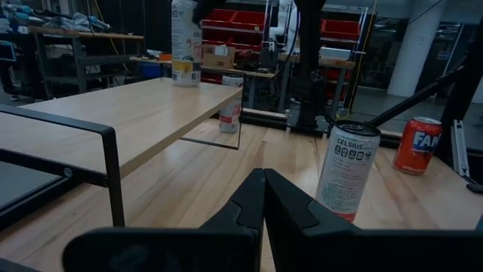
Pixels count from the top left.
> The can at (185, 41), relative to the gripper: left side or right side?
left
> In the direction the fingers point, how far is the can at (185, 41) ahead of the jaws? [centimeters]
40.4
